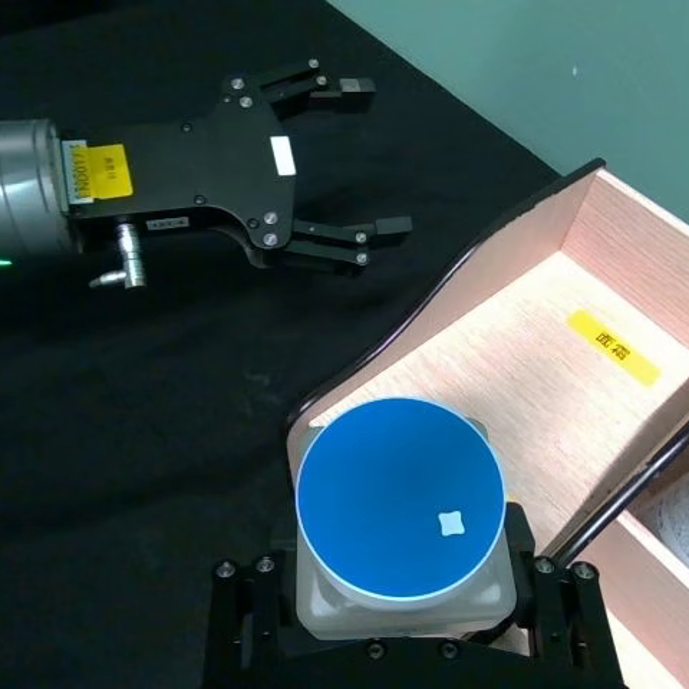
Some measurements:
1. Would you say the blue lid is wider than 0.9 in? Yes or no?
yes
